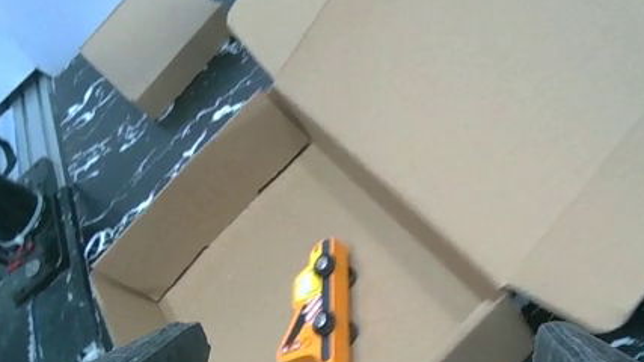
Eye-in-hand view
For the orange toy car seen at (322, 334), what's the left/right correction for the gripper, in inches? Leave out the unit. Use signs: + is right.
-1.4
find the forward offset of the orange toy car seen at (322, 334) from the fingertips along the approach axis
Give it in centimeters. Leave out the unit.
11.1
